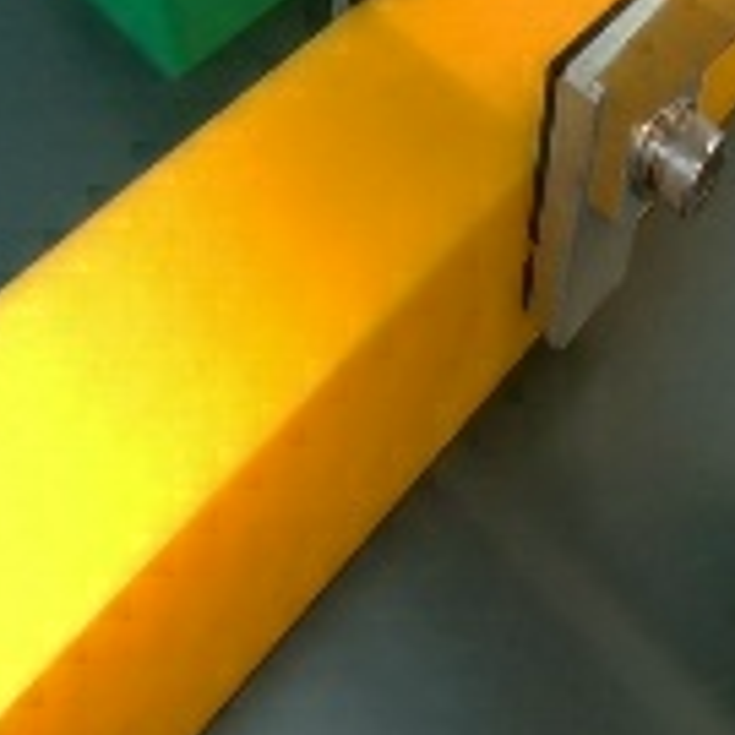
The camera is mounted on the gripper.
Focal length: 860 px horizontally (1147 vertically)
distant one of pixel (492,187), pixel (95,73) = pixel (95,73)
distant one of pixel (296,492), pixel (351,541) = pixel (351,541)
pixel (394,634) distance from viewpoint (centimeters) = 12.7
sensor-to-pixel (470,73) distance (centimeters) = 12.4
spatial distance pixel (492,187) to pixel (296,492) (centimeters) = 4.0
